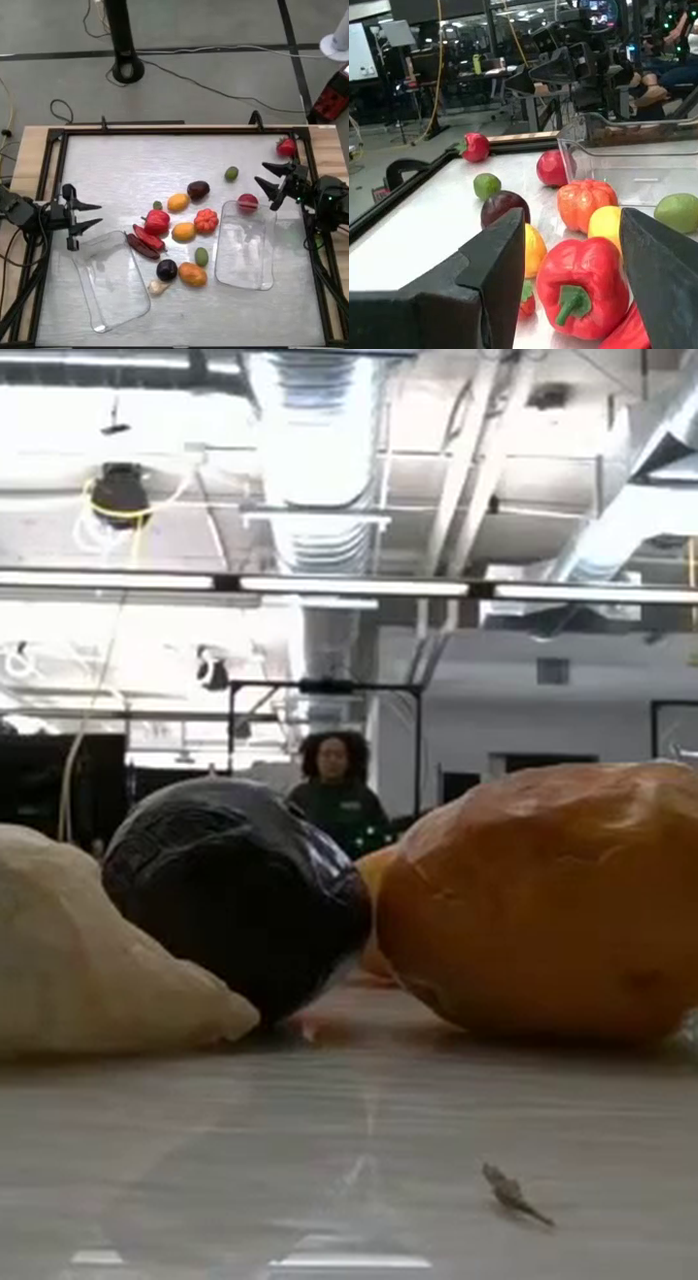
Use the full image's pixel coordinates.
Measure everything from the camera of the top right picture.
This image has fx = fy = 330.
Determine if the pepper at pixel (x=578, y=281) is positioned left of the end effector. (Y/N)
N
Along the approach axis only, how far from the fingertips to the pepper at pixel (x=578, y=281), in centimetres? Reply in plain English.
For the fingertips to be even with the pepper at pixel (x=578, y=281), the arm must advance 12.4 centimetres.
